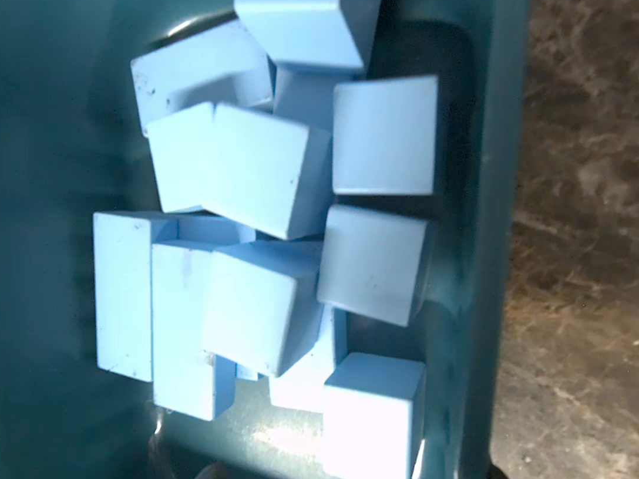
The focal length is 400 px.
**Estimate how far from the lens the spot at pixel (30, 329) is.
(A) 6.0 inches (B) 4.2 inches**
A

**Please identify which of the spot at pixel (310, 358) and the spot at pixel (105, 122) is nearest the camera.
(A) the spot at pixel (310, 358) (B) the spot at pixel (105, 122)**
A

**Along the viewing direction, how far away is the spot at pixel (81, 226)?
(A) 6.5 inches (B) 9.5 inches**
A

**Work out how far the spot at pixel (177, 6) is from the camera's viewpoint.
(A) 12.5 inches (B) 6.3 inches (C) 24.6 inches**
B

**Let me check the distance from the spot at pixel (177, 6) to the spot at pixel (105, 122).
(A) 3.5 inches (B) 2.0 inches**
B

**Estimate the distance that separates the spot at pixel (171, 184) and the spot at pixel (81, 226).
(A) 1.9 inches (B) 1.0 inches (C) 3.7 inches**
A

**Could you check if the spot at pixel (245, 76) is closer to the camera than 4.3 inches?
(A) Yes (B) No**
B

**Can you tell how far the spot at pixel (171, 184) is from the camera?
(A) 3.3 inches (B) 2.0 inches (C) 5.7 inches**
C

